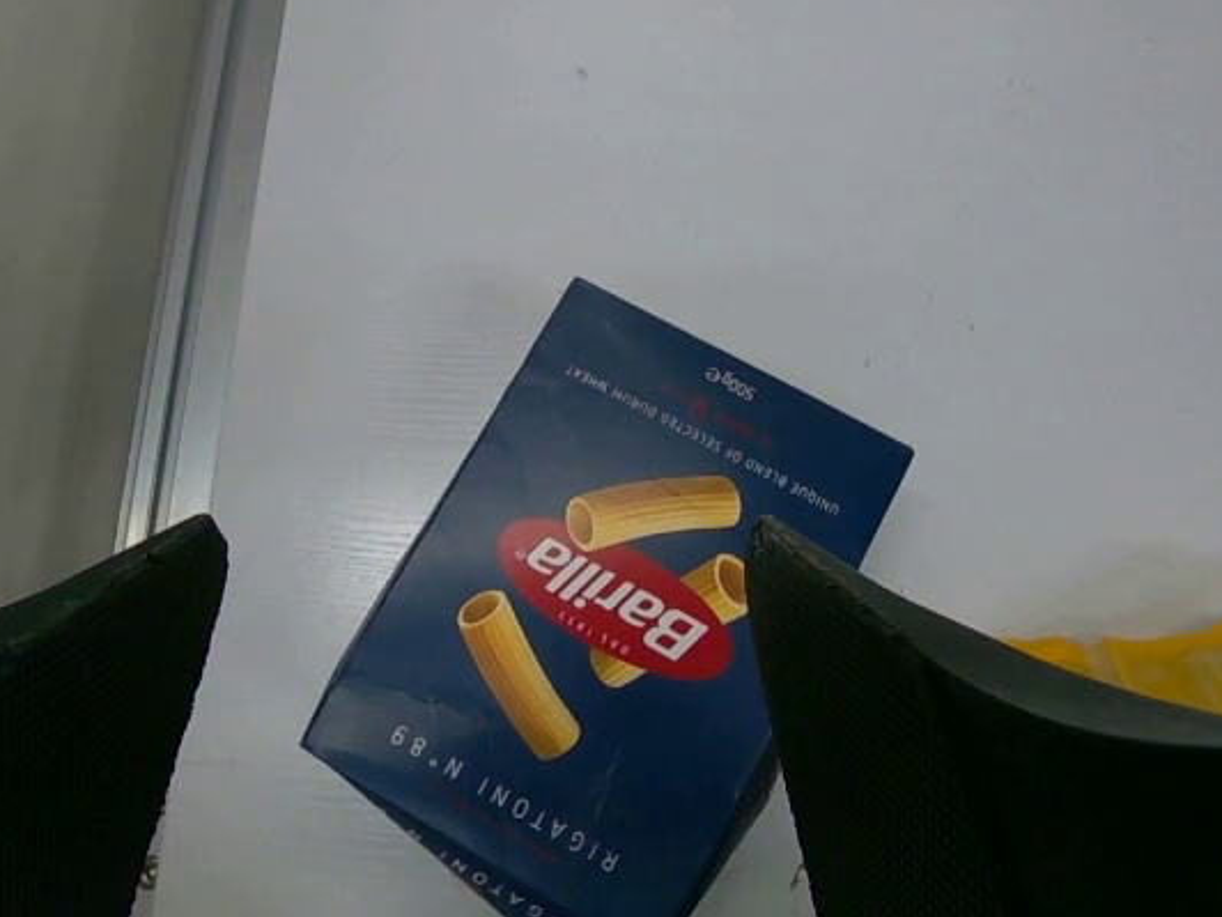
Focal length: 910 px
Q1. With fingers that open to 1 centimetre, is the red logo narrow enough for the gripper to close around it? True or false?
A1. False

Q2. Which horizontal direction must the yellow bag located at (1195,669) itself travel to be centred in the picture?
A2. left

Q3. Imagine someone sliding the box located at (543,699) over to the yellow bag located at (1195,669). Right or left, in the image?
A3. right

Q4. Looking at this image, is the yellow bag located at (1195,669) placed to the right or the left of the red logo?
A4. right

